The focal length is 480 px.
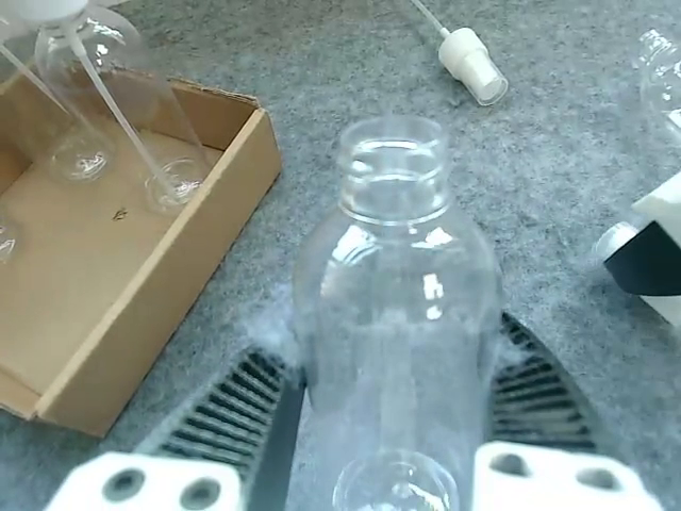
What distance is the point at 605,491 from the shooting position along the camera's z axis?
7.1 cm

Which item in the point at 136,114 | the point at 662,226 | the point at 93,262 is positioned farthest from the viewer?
the point at 93,262

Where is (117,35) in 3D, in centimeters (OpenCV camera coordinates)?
(-8.4, -8.3, 18.2)

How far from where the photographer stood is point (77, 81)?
7.23 inches

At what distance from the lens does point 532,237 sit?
0.21m

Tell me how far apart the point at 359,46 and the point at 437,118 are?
8.0 cm

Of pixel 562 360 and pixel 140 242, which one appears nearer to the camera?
pixel 562 360

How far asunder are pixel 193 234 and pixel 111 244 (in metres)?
0.07

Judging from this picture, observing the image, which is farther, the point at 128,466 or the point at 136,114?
the point at 136,114

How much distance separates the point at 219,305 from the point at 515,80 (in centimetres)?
19.8

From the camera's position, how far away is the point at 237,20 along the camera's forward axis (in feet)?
1.08

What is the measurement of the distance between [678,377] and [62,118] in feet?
1.08

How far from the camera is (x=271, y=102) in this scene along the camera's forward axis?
0.925 feet

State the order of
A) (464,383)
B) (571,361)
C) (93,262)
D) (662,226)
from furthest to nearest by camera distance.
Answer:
(93,262)
(571,361)
(662,226)
(464,383)

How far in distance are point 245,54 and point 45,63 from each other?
15.1cm

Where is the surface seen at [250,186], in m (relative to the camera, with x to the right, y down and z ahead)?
(-0.042, -0.033, 0.226)

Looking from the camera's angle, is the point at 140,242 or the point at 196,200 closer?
the point at 196,200

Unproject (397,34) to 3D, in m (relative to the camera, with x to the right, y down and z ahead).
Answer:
(0.035, -0.137, 0.299)

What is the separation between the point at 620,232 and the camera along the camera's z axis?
0.624ft

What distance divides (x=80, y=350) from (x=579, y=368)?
0.595 feet

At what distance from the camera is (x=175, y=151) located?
26.7 cm

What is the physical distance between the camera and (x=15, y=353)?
21.5cm

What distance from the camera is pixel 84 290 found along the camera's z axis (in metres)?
0.23
